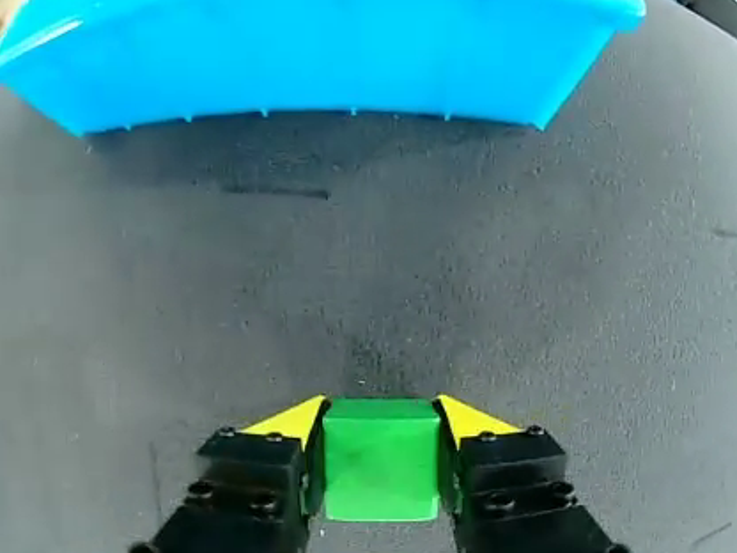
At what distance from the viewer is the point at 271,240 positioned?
119mm

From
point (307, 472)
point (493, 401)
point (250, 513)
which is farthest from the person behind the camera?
point (493, 401)

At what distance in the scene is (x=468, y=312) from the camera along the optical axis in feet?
0.367

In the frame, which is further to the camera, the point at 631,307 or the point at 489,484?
the point at 631,307

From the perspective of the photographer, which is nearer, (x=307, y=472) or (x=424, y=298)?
(x=307, y=472)

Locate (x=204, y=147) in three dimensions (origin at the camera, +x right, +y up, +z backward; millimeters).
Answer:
(-63, 48, -126)

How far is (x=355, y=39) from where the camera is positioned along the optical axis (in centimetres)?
8.8

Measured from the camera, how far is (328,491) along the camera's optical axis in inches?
3.38

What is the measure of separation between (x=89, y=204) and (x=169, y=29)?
87 mm

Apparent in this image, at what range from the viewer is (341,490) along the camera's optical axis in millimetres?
86

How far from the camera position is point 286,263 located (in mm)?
117

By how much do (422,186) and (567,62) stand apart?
0.062 metres

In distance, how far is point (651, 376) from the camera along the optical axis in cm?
10.4

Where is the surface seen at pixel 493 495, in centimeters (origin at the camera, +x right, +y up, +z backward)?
(2.4, -4.5, -6.4)

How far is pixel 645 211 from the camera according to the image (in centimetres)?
11.4

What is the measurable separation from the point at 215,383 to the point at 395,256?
0.072 meters

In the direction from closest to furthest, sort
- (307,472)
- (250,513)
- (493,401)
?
1. (250,513)
2. (307,472)
3. (493,401)

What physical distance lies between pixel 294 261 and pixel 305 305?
0.047 feet

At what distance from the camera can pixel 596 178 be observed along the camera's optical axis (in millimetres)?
117

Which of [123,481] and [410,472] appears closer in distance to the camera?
[410,472]

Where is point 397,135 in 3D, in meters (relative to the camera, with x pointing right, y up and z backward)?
(0.010, 0.048, -0.122)

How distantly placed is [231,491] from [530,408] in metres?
0.090

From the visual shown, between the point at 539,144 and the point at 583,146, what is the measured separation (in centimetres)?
2.0
